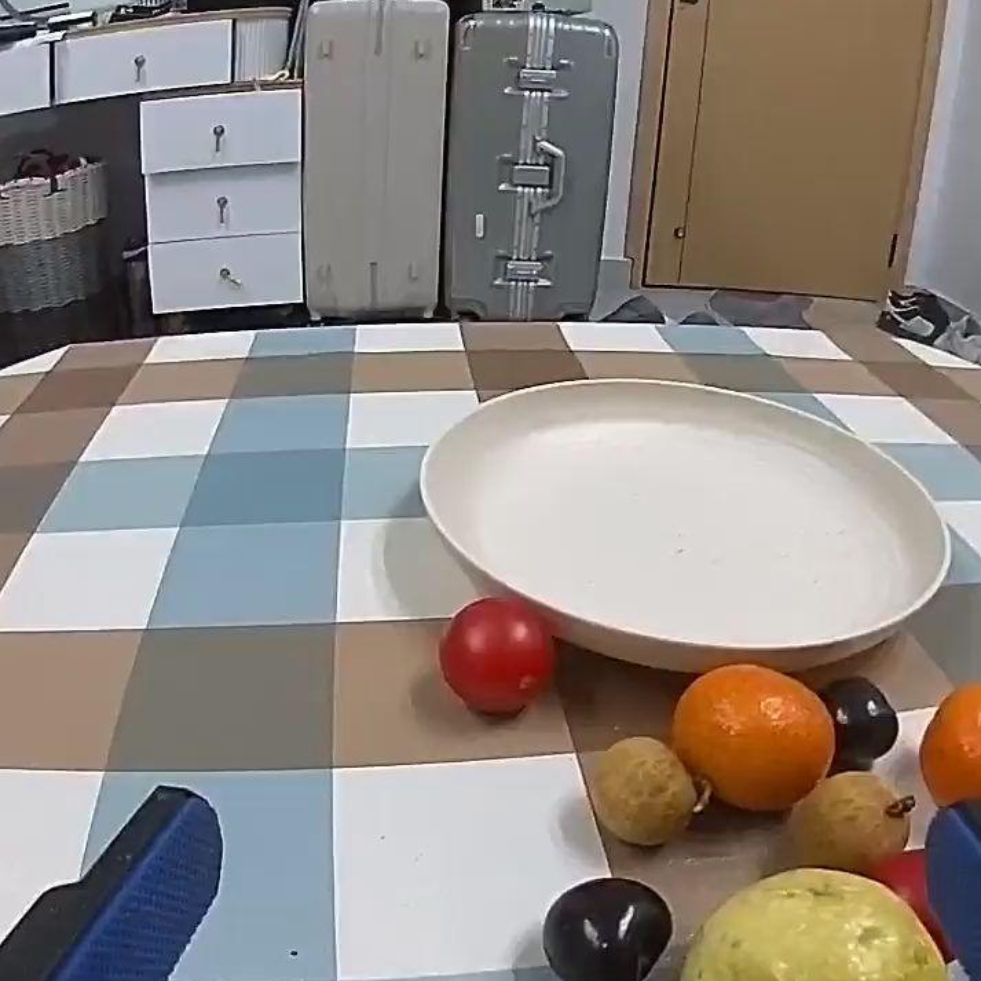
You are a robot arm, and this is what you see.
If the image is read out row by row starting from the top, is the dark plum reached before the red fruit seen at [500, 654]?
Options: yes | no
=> no
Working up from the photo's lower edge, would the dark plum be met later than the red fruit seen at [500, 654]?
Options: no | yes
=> no
